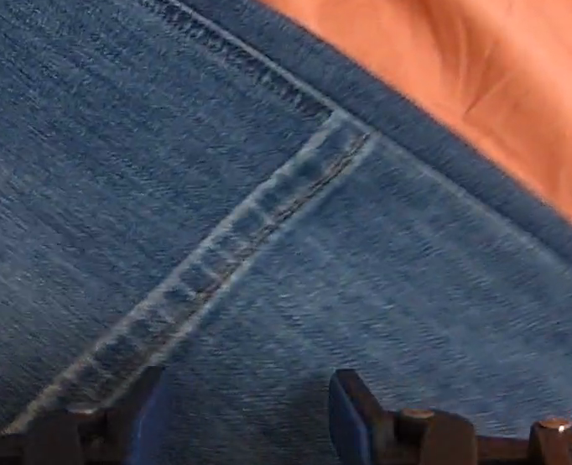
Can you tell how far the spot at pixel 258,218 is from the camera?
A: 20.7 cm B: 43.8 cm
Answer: A
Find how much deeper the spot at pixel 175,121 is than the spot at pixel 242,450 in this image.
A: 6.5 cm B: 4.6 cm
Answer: B
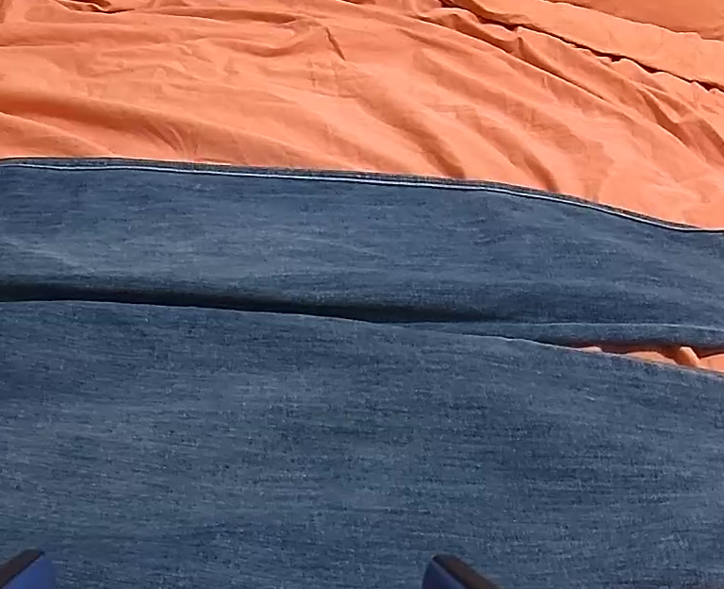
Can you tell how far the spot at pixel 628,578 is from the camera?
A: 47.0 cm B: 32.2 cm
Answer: B
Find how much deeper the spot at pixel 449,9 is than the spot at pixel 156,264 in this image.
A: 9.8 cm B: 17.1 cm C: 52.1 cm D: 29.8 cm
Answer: C
